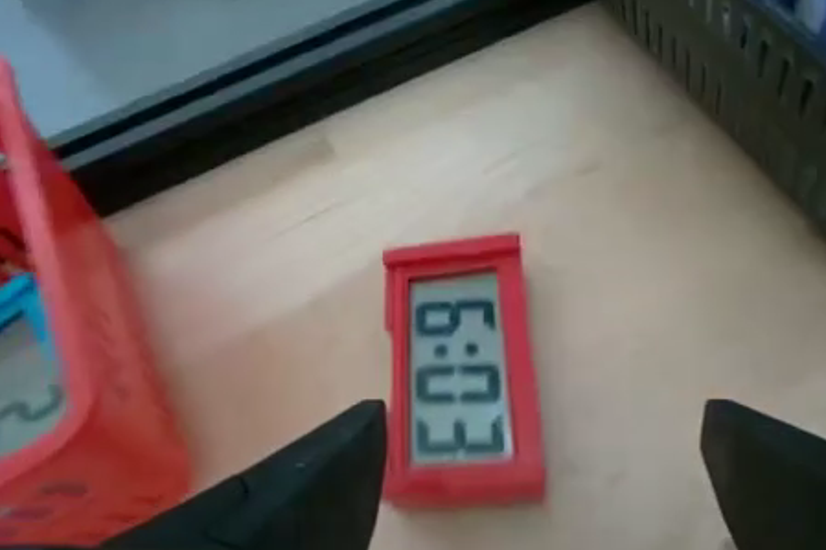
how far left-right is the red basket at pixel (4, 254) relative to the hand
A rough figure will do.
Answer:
Maybe 14 centimetres to the left.
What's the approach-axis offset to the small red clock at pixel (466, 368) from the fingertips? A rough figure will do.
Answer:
Looks like 3 centimetres.
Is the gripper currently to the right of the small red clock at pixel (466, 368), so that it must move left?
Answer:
yes
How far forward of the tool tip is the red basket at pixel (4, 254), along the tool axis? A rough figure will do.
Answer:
Approx. 6 centimetres.
